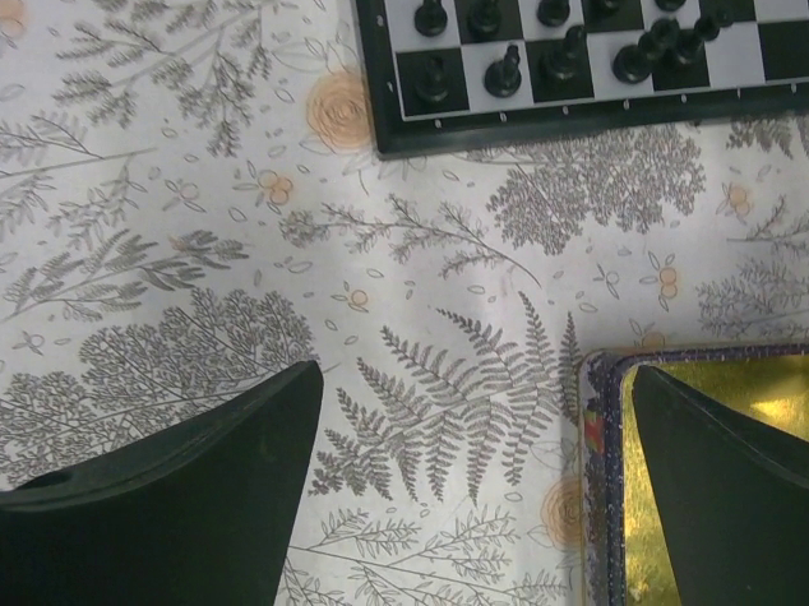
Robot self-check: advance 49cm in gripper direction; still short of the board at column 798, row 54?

nope

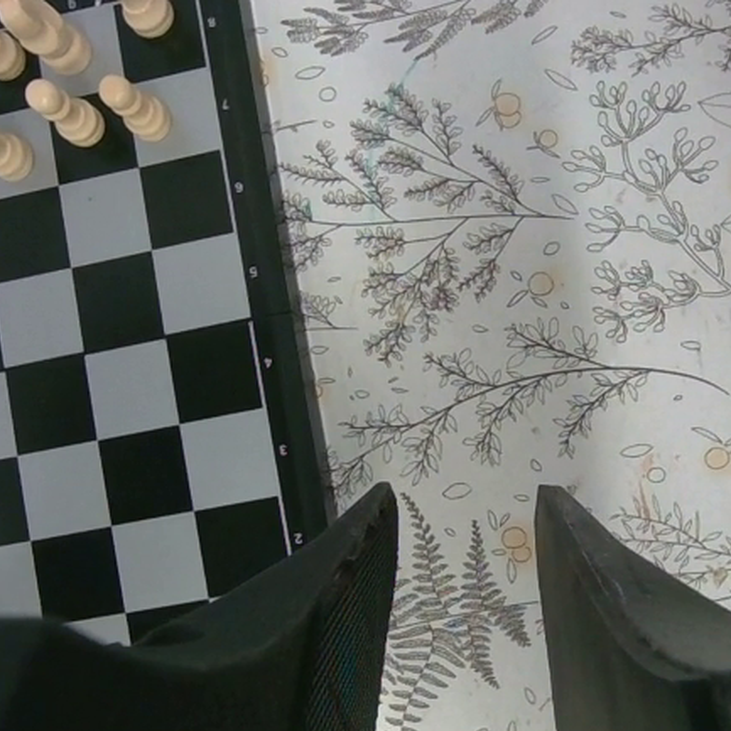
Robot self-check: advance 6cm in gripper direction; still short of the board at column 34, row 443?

yep

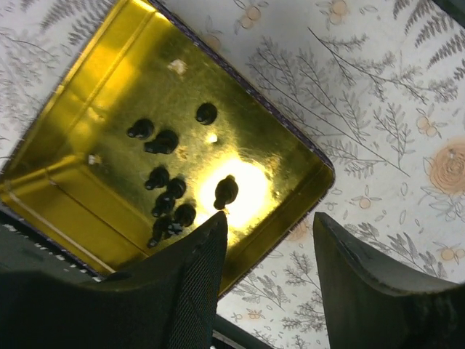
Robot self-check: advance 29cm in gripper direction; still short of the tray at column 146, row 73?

nope

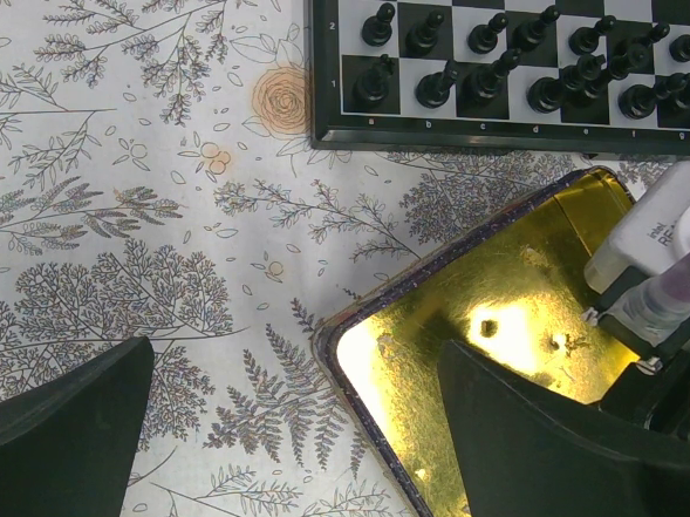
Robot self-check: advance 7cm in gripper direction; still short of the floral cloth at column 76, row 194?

yep

